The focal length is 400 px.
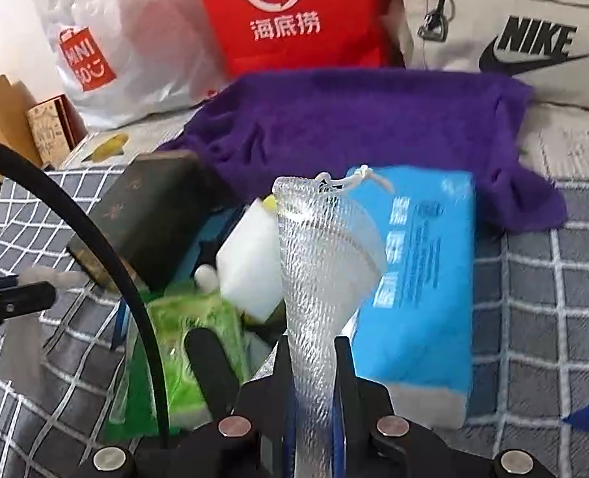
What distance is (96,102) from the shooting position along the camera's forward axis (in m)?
0.531

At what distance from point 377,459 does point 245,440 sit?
27mm

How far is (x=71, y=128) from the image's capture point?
0.868 meters

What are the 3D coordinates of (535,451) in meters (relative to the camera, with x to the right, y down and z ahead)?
(0.123, 0.110, 0.158)

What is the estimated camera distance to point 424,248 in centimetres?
20.6

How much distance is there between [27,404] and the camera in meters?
0.247

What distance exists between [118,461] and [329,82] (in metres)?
0.463

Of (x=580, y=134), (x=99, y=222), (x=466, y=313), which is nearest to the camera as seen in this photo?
(x=466, y=313)

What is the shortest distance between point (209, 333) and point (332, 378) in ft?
0.343

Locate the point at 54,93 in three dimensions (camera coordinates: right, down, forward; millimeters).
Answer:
(-607, -365, 830)

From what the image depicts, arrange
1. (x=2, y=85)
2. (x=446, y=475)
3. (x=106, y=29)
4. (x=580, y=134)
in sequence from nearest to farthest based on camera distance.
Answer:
(x=446, y=475), (x=580, y=134), (x=106, y=29), (x=2, y=85)

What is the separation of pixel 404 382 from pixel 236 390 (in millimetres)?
82

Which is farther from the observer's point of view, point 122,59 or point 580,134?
point 122,59

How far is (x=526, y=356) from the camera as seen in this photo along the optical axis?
7.88 inches

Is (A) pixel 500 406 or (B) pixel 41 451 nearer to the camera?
(A) pixel 500 406

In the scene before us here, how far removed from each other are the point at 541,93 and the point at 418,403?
385 millimetres

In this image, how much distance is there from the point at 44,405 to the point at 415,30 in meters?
0.524

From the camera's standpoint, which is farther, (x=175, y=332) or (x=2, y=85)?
(x=2, y=85)

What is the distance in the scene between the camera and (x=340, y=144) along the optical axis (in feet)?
1.262

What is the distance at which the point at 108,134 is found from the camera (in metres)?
0.579

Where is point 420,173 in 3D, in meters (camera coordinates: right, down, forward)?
(0.082, -0.042, 0.249)

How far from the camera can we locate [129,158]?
1.645ft

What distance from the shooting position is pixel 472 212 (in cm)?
22.2
